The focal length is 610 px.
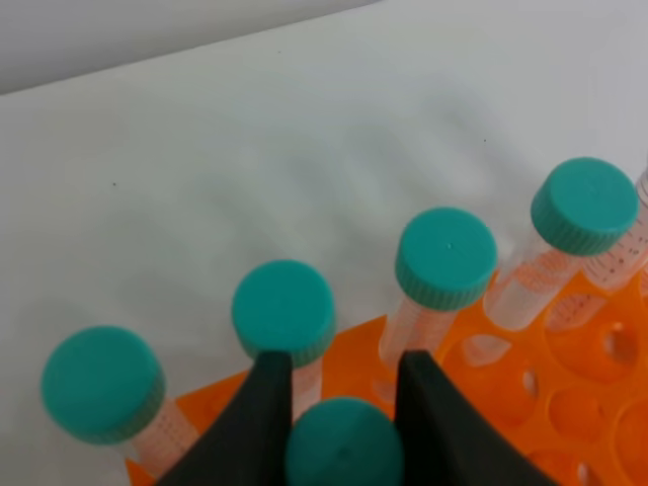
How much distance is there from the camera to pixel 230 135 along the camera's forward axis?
29.4cm

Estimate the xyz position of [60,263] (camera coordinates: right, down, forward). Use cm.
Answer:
(-11.1, 0.7, 25.6)

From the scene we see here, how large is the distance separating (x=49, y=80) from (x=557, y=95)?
0.868 feet

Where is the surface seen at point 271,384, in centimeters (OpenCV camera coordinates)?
(-1.0, 2.4, 10.5)

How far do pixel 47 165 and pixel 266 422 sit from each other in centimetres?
23.0

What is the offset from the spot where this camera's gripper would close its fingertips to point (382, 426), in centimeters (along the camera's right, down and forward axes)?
(0.6, 0.1, -1.7)

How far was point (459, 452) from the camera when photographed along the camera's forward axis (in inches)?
3.35

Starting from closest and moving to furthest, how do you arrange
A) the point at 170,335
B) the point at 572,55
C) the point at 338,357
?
the point at 338,357 < the point at 170,335 < the point at 572,55

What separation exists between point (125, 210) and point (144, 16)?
11.2 centimetres

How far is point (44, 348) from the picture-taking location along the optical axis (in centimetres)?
23.8

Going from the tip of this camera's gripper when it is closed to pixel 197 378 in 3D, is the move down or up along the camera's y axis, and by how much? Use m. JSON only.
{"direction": "down", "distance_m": 0.020}

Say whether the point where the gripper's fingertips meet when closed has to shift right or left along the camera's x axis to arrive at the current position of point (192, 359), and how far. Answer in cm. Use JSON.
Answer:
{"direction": "left", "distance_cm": 5.6}

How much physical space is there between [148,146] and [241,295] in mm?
188

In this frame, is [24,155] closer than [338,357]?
No

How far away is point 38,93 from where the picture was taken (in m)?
0.30

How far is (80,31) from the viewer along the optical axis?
1.022 ft

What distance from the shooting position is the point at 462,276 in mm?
124

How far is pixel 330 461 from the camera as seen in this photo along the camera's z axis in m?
0.10

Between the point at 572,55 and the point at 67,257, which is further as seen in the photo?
the point at 572,55

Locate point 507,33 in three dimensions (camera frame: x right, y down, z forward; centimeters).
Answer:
(9.7, -11.5, 33.6)

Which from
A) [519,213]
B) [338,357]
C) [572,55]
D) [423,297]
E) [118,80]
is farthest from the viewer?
[572,55]

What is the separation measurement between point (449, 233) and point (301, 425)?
0.05 meters

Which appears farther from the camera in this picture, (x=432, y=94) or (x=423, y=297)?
(x=432, y=94)

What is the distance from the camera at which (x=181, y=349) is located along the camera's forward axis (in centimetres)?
24.0

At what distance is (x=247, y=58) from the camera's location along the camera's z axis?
0.32m

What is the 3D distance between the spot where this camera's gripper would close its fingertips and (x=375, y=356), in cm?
6.2
